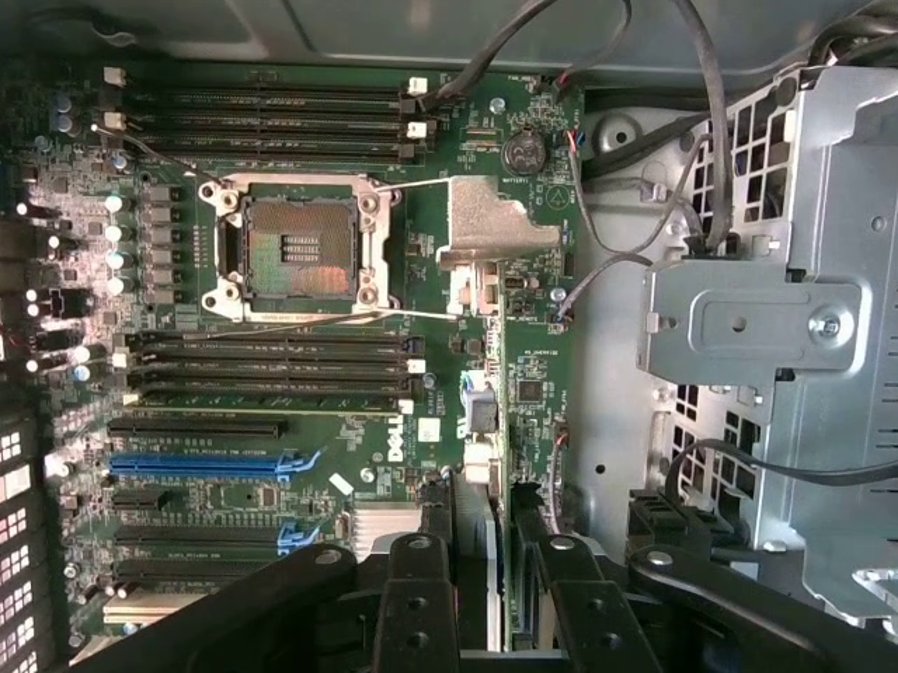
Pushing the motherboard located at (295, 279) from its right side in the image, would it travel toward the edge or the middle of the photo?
The edge.
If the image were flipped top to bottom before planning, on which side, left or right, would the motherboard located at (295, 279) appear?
Left.
